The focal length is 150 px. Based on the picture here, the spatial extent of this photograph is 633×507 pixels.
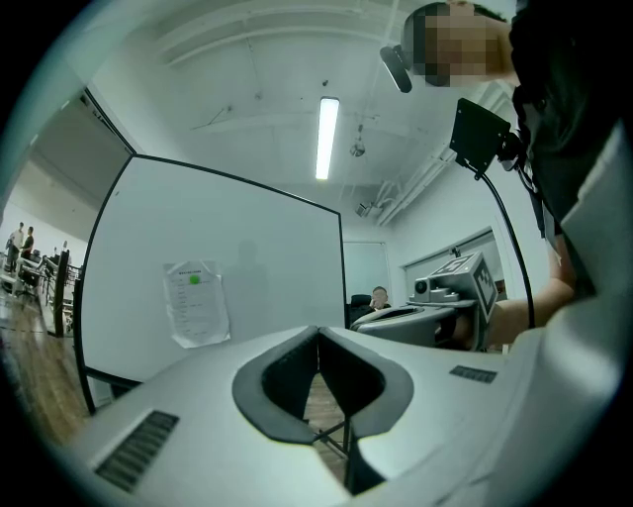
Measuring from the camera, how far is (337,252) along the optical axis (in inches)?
32.67

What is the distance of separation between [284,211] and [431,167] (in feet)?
7.825

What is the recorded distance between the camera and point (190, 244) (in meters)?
0.439

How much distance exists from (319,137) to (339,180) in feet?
5.112

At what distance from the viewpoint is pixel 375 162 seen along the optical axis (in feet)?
7.986

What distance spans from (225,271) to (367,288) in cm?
287.5

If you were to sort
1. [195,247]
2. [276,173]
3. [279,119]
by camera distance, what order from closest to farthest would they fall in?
[195,247] → [279,119] → [276,173]

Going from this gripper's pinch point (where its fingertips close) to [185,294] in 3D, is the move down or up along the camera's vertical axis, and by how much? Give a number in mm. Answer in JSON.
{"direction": "down", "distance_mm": 85}

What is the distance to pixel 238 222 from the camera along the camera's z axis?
1.843 ft

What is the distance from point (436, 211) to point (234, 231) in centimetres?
302.4

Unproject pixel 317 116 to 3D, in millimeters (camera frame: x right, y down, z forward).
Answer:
(30, -1927, 1678)

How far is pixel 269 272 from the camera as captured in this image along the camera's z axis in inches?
23.01

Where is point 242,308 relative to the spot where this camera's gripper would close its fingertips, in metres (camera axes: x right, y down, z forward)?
(-0.272, 0.149, 0.379)

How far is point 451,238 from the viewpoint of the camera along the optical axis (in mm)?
1911

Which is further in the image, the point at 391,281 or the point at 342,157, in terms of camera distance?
the point at 391,281

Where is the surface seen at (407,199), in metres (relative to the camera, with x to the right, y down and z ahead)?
(1.679, -0.968, 2.390)

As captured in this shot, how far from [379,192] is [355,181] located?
0.554 meters

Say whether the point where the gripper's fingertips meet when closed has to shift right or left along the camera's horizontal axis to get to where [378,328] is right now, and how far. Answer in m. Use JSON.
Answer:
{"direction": "right", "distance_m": 0.042}

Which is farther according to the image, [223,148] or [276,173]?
[276,173]

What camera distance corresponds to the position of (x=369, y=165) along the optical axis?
251.8 centimetres

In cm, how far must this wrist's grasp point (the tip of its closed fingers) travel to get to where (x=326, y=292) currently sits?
62.7

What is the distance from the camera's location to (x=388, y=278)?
3.038m

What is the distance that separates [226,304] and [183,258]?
221mm

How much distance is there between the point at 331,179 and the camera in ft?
9.502

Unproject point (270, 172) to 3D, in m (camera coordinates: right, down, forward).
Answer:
(-0.899, -1.583, 2.689)

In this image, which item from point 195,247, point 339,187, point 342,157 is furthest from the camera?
point 339,187

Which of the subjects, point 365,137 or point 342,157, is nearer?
point 365,137
